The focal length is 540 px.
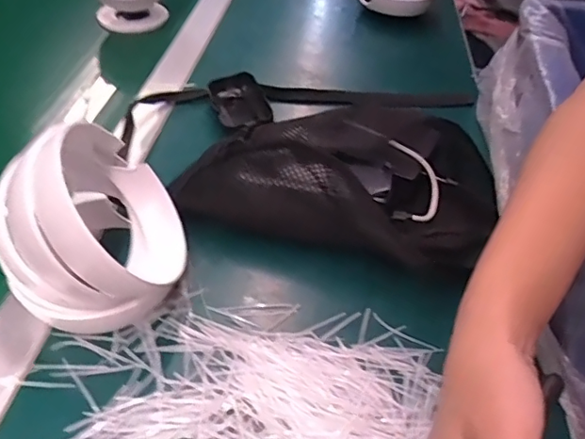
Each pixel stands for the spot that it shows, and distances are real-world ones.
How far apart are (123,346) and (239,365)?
0.260 feet

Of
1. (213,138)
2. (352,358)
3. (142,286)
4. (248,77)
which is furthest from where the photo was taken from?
(248,77)

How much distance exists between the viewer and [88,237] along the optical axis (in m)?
0.290

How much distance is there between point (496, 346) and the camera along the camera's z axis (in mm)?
232

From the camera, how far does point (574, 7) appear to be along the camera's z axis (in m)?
0.563

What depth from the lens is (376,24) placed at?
0.810 metres

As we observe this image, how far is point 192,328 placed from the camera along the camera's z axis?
1.216 ft

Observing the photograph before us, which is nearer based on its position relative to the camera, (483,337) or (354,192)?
(483,337)

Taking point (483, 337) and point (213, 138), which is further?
point (213, 138)

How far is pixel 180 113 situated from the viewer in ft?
1.885

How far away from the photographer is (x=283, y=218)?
0.413 meters

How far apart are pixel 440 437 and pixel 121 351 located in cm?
21.9

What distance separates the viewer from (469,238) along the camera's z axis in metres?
0.430

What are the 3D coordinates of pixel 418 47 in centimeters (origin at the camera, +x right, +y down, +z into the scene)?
(18.9, -25.7, 80.1)

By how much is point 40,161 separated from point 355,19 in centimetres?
63.4

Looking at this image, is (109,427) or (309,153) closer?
(109,427)

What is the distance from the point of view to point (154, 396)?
33.2 centimetres

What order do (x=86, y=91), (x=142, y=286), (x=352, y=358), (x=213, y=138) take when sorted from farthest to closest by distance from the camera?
(x=86, y=91) > (x=213, y=138) > (x=352, y=358) > (x=142, y=286)

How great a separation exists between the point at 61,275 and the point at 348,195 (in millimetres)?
204

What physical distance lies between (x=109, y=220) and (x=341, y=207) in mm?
190

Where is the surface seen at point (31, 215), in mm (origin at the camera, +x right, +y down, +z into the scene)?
(-145, -2, 298)

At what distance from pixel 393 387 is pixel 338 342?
47 millimetres

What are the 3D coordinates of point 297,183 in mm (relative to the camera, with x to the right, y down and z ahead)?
(4, -28, 414)
